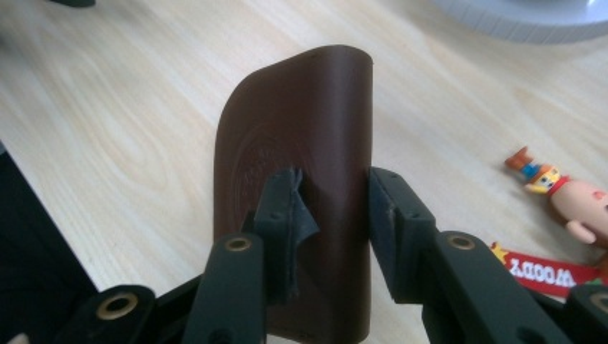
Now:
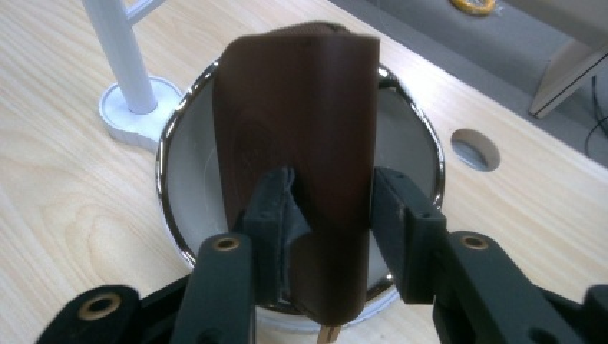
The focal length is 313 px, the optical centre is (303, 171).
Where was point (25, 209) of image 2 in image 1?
out of view
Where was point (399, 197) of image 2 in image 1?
on the gripper
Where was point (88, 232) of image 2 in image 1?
out of view
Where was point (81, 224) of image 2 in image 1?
out of view
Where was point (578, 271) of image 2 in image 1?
out of view
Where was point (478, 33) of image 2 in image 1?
out of view
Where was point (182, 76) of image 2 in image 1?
out of view
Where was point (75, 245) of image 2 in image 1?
out of view
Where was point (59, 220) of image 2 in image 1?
out of view
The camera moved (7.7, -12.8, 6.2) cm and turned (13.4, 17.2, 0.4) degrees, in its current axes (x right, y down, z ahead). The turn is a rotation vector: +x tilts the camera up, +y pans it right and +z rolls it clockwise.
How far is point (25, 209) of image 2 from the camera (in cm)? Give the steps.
Same point in image 1: out of view, so can't triangulate
Depth ≈ 19.3 cm
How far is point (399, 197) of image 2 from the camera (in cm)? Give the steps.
Same point in image 1: it moves with the camera, so can't triangulate
Depth ≈ 8.1 cm
